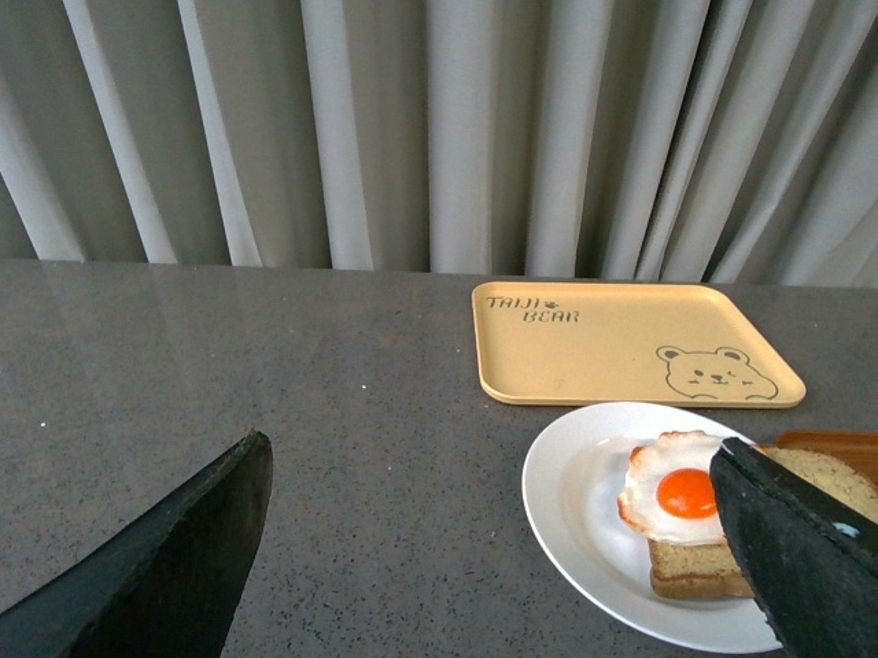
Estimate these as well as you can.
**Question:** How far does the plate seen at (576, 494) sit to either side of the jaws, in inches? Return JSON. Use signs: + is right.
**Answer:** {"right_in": 3.6}

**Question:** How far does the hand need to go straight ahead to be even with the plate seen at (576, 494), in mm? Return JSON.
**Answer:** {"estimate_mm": 206}

